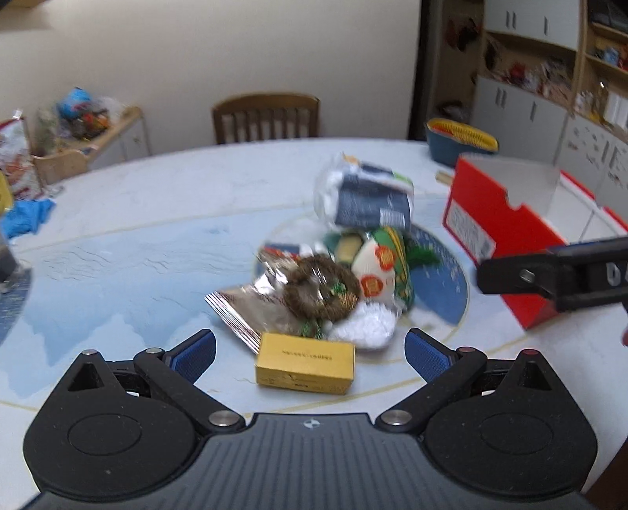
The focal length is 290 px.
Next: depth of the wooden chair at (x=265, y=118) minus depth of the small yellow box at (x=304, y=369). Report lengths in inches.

38.5in

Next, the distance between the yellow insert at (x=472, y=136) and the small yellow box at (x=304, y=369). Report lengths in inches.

27.9in

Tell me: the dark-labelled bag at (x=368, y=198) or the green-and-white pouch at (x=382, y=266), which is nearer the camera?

The green-and-white pouch

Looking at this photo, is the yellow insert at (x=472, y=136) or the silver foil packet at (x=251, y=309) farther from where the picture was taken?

The yellow insert

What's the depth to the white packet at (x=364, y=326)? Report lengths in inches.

9.6in

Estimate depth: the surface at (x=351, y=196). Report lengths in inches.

11.7in

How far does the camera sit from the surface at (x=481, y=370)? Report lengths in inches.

3.1in

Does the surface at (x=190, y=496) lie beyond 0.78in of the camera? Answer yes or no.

Yes

